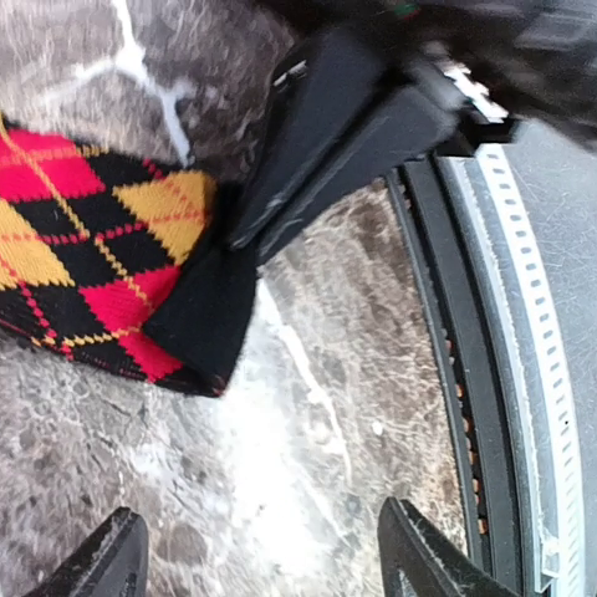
- If you listed the objects in the order a Hebrew reader scans a line, which comes first, the cuff @ [203, 299] or the argyle sock @ [54, 236]?
- The cuff
- If a printed copy of the photo were rotated by 180 degrees once, where would the argyle sock @ [54, 236] be, right or left?
- Right
- To push the cuff @ [203, 299] out of the shot without it ever being centred, should the camera turn left or right?
- Right
